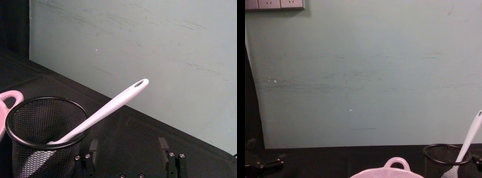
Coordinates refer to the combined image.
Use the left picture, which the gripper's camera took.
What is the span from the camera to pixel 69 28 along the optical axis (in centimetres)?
74.9

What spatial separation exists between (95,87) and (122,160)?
0.58m

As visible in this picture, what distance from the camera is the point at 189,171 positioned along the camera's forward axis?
1.026 ft

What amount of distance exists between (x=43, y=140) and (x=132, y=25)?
23.36 inches

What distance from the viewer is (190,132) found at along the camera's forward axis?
76.8 centimetres

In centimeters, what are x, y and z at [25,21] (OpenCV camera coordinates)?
(-48.7, -35.5, 75.8)

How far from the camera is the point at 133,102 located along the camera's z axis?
0.79 m

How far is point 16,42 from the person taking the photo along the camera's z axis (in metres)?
0.79

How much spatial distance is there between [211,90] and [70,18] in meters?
0.76

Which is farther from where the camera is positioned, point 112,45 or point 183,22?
point 112,45

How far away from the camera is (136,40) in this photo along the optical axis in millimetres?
671

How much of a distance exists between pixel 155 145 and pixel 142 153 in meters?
0.05

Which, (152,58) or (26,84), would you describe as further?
(152,58)

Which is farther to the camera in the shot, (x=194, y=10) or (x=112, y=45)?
(x=112, y=45)

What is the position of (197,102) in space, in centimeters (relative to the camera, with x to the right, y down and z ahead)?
(38.1, 6.5, 69.4)

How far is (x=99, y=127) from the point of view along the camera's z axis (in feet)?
1.09

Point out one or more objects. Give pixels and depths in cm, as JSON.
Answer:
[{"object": "spoon", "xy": [111, 105], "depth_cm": 15.7}]

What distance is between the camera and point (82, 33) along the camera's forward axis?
29.05 inches
